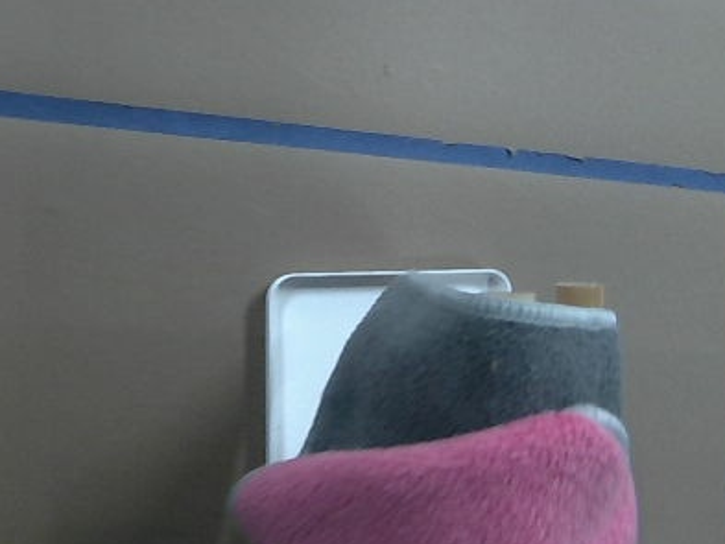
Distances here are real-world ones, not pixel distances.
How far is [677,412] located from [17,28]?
334 millimetres

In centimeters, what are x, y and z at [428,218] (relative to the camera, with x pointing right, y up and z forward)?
(2.9, 2.3, 37.2)

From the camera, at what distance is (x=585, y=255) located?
397 mm

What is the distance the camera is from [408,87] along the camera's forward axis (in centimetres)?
36.9

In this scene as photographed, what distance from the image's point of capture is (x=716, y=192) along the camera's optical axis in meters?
0.421

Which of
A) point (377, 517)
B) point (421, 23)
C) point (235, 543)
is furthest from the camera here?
point (421, 23)

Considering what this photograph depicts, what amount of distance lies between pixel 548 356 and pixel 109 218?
0.181 meters

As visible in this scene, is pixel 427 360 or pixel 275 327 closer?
pixel 427 360

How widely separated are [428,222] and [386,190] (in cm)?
2.3

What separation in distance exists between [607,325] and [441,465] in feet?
0.205

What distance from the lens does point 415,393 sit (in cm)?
24.7

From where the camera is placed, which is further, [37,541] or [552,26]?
[552,26]

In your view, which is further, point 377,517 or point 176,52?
point 176,52

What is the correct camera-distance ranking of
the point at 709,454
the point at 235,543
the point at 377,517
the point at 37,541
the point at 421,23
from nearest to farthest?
the point at 377,517 → the point at 37,541 → the point at 235,543 → the point at 421,23 → the point at 709,454

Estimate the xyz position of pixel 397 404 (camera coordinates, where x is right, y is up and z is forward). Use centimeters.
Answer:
(1.0, -3.8, 25.3)

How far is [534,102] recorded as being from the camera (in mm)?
388

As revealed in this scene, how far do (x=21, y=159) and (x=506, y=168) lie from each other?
20.5 cm

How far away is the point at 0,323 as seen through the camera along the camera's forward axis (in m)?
0.315

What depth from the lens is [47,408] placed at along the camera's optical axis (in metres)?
0.321

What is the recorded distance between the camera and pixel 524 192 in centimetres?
38.7

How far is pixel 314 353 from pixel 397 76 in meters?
0.123

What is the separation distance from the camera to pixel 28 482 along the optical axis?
319 mm

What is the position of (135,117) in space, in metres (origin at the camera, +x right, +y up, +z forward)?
(-0.089, 0.061, 0.331)
